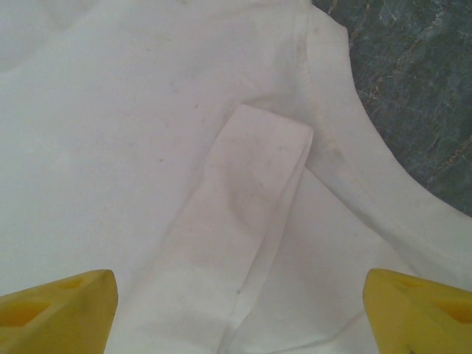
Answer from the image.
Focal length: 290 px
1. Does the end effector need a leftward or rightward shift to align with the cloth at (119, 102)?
left
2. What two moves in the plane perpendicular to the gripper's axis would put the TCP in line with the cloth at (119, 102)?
left 3.8 inches and up 0.9 inches
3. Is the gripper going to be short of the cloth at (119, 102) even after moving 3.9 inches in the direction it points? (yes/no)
yes
